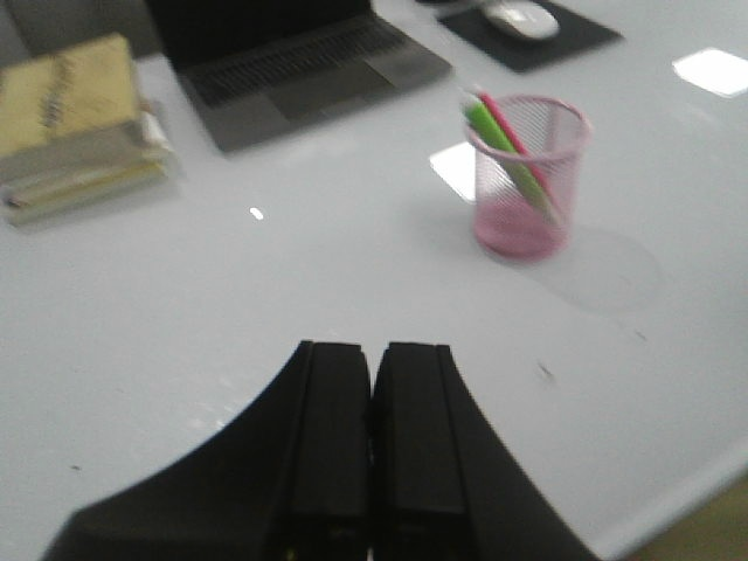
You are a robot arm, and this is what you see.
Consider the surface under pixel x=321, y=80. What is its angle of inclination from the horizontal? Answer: 2 degrees
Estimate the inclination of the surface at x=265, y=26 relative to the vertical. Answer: 8 degrees
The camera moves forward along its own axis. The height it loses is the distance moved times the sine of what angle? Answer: 45 degrees
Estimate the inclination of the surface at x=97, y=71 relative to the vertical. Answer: 86 degrees
